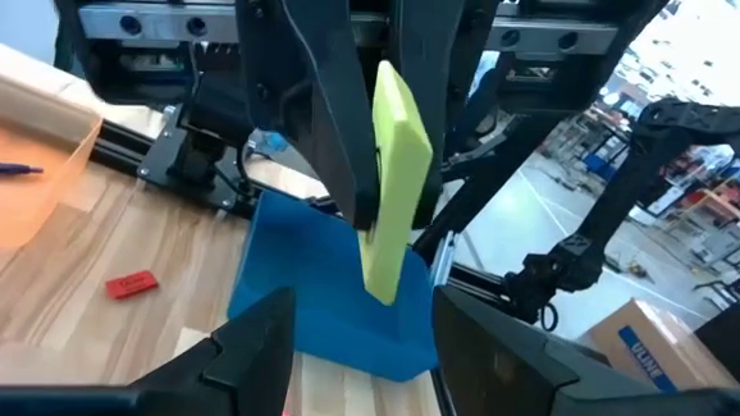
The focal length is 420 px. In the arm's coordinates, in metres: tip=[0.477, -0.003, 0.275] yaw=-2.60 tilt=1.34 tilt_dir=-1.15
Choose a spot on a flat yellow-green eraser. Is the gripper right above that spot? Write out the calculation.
Flat yellow-green eraser: at (392, 179)
Spot straight below the gripper: (371, 306)
Error right in the image ≈ -0.015 m, ignoring height (the point only appears right of the landing spot because of the viewpoint)
Error up in the image ≈ 0.001 m
Image right, in the arm's axes = (cos(yaw), sin(yaw)) = (cos(-2.60), sin(-2.60)) = (-0.857, -0.516)
Image up, in the arm's axes = (-sin(yaw), cos(yaw)) = (0.516, -0.857)
Move = error right * image right + error up * image up = -0.015 * (-0.857, -0.516) + 0.001 * (0.516, -0.857) = (0.013, 0.007) m
New position = tip + move = (0.477, -0.003) + (0.013, 0.007) = (0.490, 0.004) m
Length of the move = sqrt(0.013^2 + 0.007^2) = 0.015 m
Lined up (within 0.02 m)? 0.015 < 0.02, so yes
